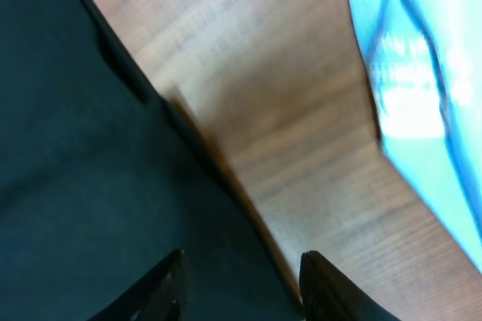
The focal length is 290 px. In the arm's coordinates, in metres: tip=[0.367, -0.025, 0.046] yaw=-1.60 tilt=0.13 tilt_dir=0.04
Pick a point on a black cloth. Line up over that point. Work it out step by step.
Black cloth: pixel (92, 194)
Where the gripper would land: (244, 196)
Error right in the image ~ -0.080 m
Error up in the image ~ -0.001 m
Image right, in the arm's axes = (cos(yaw), sin(yaw)) = (cos(-1.60), sin(-1.60)) = (-0.029, -1.000)
Image up, in the arm's axes = (-sin(yaw), cos(yaw)) = (1.000, -0.029)
Move = error right * image right + error up * image up = -0.080 * (-0.029, -1.000) + (-0.001) * (1.000, -0.029) = (0.001, 0.080) m
Goal = tip + move = (0.367, -0.025) + (0.001, 0.080) = (0.368, 0.055) m
Distance to move = sqrt(0.001**2 + 0.080**2) = 0.080 m
Lined up already (within 0.02 m)? 0.080 >= 0.02, so no
